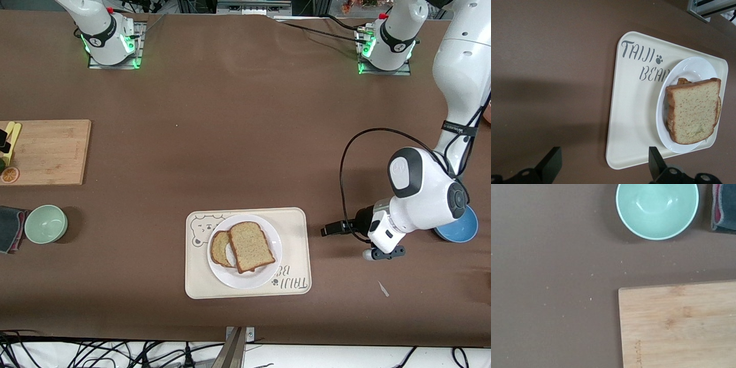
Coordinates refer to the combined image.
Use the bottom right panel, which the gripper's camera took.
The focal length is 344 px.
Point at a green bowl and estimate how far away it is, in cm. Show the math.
Position in the image: (657, 198)
Endpoints: (616, 198), (698, 198)
Size in pixels = 698 - 616 = 82 px
Actual size ≈ 12.0 cm
Distance from the camera = focal length × actual size / size in pixels = 344 × 12.0 / 82 = 50.3 cm
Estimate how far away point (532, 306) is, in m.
0.57
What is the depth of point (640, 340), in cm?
56.8
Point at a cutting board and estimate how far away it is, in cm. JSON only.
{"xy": [696, 350], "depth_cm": 56.8}
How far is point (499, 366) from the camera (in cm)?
59.0
